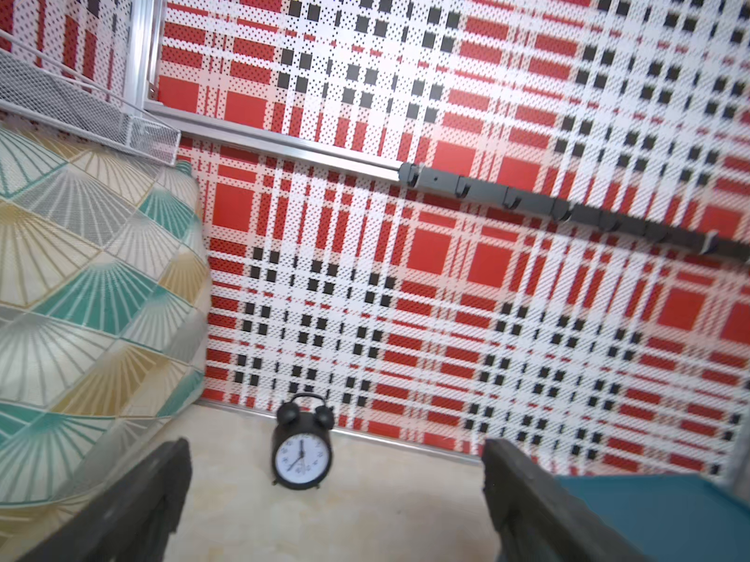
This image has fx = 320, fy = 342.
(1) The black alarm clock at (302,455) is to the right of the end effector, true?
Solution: No.
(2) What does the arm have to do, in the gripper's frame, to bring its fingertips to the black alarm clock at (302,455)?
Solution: 43 mm to the left, then 317 mm down, then 226 mm forward.
